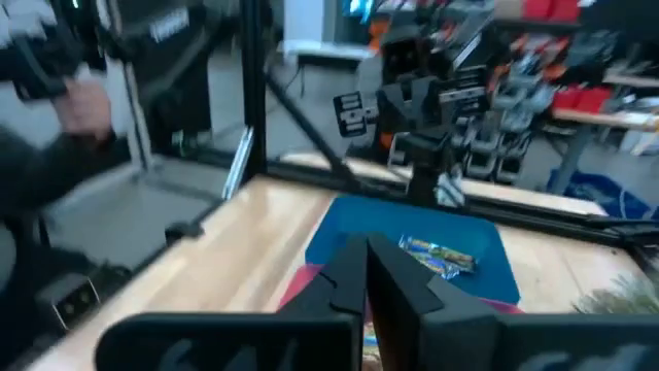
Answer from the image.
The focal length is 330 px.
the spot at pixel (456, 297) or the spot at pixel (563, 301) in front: The spot at pixel (456, 297).
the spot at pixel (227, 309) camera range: 42 cm.
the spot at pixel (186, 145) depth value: 82 cm.
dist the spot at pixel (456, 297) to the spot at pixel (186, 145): 86 cm.
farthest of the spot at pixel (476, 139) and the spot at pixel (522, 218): The spot at pixel (476, 139).
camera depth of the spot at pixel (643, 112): 186 cm.
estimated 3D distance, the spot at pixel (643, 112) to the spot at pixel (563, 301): 207 cm.
